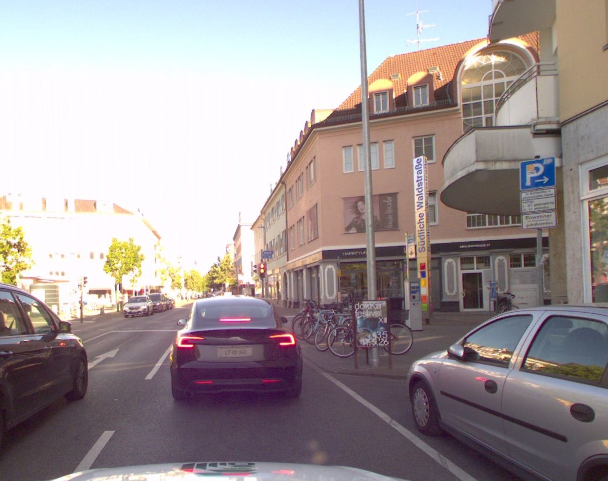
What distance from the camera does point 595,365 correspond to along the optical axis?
298 centimetres

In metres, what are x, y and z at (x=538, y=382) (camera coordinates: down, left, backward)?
(0.94, -1.49, -3.30)

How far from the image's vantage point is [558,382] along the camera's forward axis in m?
3.15

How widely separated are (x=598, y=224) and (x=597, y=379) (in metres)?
7.47

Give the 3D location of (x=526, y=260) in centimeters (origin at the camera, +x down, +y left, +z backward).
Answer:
(121, -1110, -2663)

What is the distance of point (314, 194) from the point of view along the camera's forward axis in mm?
30268

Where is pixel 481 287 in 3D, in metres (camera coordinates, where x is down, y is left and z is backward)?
(2.79, -9.56, -28.11)

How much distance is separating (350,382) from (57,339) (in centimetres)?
460

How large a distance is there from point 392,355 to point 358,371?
2147 mm

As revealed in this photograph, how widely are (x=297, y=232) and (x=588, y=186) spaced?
2723 cm

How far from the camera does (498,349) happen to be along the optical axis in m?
3.97

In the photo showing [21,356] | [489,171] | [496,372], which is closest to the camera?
[496,372]

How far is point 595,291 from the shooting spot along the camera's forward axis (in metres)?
9.28

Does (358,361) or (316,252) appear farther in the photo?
(316,252)

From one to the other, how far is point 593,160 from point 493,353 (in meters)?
6.67

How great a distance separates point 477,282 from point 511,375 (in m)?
26.6

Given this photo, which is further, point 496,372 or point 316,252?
point 316,252

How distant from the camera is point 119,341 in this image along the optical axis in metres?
13.8

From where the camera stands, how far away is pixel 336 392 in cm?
678

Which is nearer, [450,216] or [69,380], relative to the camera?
[69,380]

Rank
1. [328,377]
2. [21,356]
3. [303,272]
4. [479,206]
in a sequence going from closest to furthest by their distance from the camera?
[21,356], [328,377], [479,206], [303,272]

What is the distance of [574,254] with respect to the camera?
9602mm

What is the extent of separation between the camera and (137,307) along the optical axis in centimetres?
3117
